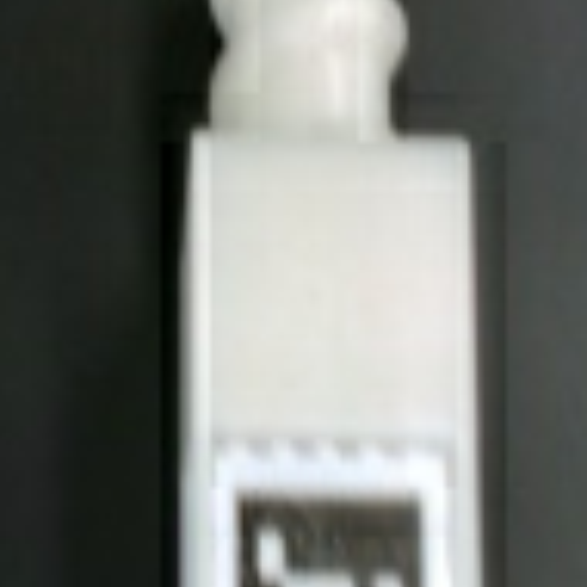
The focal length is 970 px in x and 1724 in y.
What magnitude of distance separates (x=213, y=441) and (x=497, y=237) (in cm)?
5.7

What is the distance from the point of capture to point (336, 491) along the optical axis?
3.92 inches

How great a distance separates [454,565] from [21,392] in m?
0.059

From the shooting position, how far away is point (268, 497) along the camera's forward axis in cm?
9.8

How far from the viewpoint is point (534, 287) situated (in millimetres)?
140

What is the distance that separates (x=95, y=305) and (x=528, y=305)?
5.9 centimetres

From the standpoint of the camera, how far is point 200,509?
9.7cm

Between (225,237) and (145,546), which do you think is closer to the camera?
(225,237)

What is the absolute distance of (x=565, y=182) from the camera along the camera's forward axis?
0.470 feet

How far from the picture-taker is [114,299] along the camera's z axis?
0.428 feet

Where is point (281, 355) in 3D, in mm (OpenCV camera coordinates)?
(-1, 4, 101)

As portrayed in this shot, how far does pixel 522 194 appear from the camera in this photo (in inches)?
5.59

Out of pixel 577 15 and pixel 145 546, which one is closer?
pixel 145 546

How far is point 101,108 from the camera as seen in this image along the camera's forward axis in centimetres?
13.4

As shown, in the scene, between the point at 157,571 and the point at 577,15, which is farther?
the point at 577,15

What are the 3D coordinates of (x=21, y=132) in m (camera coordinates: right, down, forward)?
(-0.037, -0.013, 0.132)

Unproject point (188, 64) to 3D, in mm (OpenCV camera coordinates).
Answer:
(-15, -18, 137)

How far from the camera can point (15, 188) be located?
13.0 cm

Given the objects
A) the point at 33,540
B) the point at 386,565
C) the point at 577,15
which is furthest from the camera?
the point at 577,15

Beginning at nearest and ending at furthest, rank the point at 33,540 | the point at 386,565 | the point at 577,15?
the point at 386,565
the point at 33,540
the point at 577,15

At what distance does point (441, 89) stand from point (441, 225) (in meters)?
0.039

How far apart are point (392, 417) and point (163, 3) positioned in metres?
0.055

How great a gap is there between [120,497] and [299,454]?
3.7 cm
